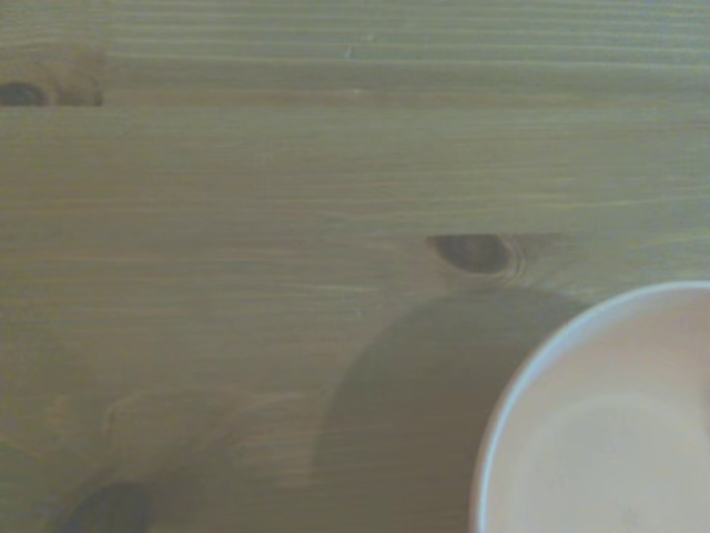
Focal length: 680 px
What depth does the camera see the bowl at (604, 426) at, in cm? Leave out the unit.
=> 22.2
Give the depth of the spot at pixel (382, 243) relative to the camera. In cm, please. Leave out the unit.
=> 23.4
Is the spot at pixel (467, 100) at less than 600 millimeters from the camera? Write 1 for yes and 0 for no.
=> 1
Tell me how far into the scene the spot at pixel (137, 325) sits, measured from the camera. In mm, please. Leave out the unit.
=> 217
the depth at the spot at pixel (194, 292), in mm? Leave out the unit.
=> 222
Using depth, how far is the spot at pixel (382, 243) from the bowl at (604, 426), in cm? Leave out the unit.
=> 9.4
